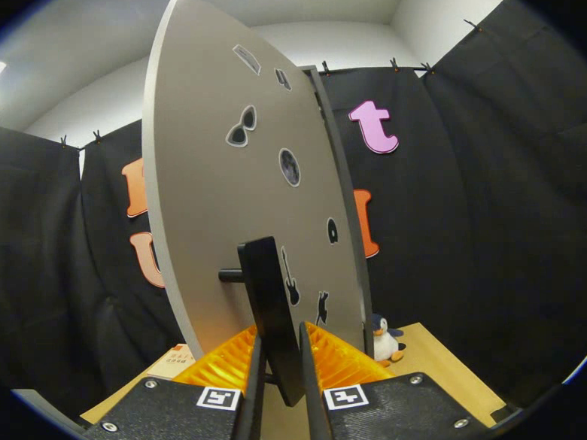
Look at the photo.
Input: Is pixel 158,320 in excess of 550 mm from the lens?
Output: Yes
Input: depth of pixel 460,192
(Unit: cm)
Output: It's about 76.7 cm away.
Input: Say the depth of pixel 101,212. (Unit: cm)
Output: It's 91.3 cm away.
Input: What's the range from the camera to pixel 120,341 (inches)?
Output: 31.8 in, roughly.
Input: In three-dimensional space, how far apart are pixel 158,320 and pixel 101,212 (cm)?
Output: approx 64.2 cm
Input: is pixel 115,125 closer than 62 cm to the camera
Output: No
